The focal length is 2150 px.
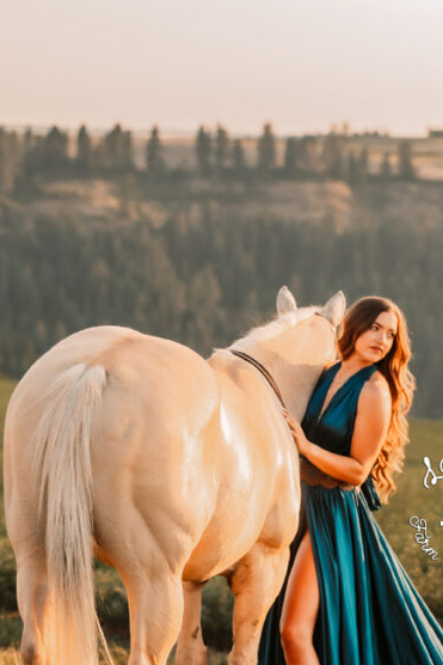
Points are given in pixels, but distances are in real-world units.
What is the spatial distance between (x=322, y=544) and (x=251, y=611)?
24.3 inches

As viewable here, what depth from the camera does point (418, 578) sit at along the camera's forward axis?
19.4m

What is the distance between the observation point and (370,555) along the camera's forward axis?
34.4 feet

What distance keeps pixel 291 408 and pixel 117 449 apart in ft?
8.76

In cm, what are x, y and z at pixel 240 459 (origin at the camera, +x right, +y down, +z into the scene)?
(8, 53, 901)

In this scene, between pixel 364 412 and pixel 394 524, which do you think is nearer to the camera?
pixel 364 412

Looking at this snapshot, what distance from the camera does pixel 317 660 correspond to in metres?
10.1

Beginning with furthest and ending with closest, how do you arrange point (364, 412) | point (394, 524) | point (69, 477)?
point (394, 524), point (364, 412), point (69, 477)

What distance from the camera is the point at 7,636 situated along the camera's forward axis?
16798 mm

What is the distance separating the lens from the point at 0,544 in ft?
65.5

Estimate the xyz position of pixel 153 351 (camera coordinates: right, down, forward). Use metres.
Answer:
(-0.27, 0.07, 8.59)

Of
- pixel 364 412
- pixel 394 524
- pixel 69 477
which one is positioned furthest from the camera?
pixel 394 524

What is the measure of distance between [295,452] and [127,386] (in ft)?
6.43

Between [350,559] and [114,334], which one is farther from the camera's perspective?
[350,559]

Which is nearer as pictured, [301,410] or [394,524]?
[301,410]

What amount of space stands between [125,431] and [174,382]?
0.49 metres

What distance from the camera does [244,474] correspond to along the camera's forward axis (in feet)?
29.6

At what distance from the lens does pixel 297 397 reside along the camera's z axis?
1060 cm

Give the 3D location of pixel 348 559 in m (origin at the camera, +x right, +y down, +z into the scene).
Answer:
(0.61, 1.08, 10.31)

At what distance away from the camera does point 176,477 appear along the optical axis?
26.7 ft

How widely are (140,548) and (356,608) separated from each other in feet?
8.08

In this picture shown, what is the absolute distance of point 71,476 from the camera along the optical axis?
7.84 m

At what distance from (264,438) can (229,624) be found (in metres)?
8.58
